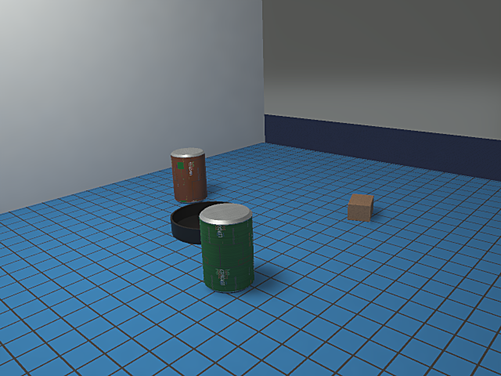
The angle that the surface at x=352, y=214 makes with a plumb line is 0°.
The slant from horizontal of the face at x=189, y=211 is 89°.
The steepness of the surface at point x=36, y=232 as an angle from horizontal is 0°.
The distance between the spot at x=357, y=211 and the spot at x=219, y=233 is 35.6cm.
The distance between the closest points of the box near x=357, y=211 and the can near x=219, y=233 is 27.3cm.
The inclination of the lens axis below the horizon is 18°.
